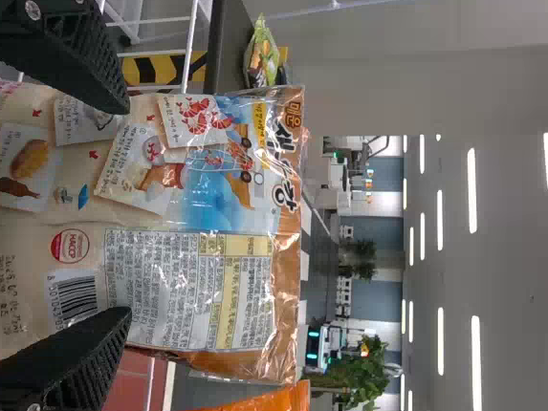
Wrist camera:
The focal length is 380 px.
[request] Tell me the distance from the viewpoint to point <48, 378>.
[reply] about 106 millimetres
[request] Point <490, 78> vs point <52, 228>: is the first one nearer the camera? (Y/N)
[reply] N
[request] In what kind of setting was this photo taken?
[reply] The photo was taken in a large indoor space with grey walls, equipment and green plants in the background.
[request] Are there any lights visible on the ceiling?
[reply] Yes, several long, bright lights are visible on the ceiling.
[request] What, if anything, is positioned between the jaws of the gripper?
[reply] A printed plastic food package
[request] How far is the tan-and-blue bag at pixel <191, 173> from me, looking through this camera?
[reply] about 189 millimetres
